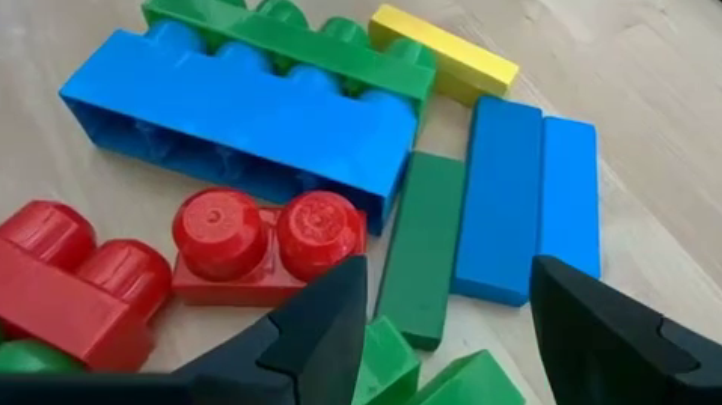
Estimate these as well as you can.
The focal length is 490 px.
If the camera were centred on the red brick at (267, 240) and should pan to centre the thin green bar, which pan direction would be an error, left or right?
left
If an object sitting exactly at the photo's centre swapped places with the long blue brick at (241, 112), which way would the long blue brick at (241, 112) move, right or left?
right
After spinning the image half a turn, is the long blue brick at (241, 112) on the right-hand side?
yes
Sweeping your eyes left to right across the picture, which one do you see second, the red brick at (267, 240) or the thin green bar?
the thin green bar
If the photo were flipped upside down, which of the thin green bar or the long blue brick at (241, 112) would end up nearer the bottom edge?
the long blue brick
